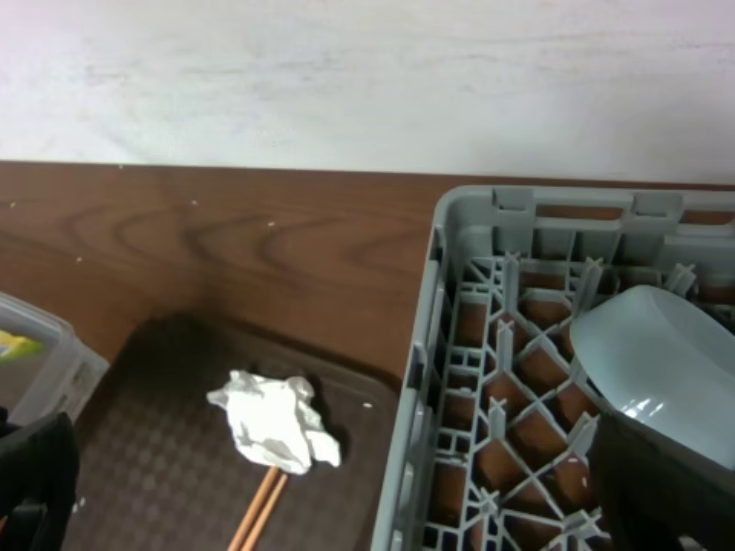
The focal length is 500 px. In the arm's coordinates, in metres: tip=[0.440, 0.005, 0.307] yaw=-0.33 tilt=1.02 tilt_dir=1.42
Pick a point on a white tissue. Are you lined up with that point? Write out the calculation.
White tissue: at (280, 436)
Going straight down, the gripper lands: below the image
Offset right in the image ~ -0.134 m
Offset up in the image ~ 0.084 m
Image right, in the arm's axes = (cos(yaw), sin(yaw)) = (cos(-0.33), sin(-0.33)) = (0.946, -0.324)
Image up, in the arm's axes = (-sin(yaw), cos(yaw)) = (0.324, 0.946)
Move = offset right * image right + offset up * image up = -0.134 * (0.946, -0.324) + 0.084 * (0.324, 0.946) = (-0.100, 0.123) m
Goal = tip + move = (0.440, 0.005) + (-0.100, 0.123) = (0.340, 0.128) m
Length of the move = sqrt((-0.100)**2 + 0.123**2) = 0.159 m
Lined up (within 0.02 m)? 0.159 >= 0.02, so no
